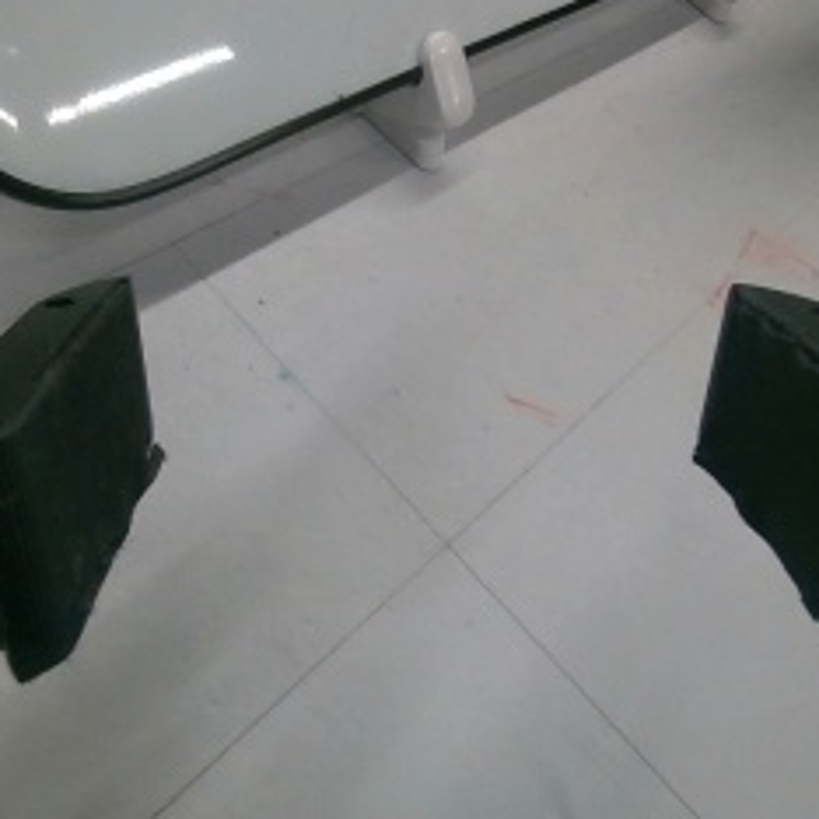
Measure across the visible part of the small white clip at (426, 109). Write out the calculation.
Real span ≈ 2.8 cm
Edges: (397, 144), (467, 61)
Apparent span = √((467 - 397)² + (144 - 61)²) = 109 px
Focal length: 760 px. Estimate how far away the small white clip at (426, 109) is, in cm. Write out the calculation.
Distance from the camera = focal length · real span / apparent span = 760 · 2.8 / 109 = 19.5 cm
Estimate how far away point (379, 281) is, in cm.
18.6
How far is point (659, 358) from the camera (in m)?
0.197
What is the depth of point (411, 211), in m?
0.201
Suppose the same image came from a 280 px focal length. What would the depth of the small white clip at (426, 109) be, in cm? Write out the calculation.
Distance from the camera = focal length · real span / apparent span = 280 · 2.8 / 109 = 7.2 cm
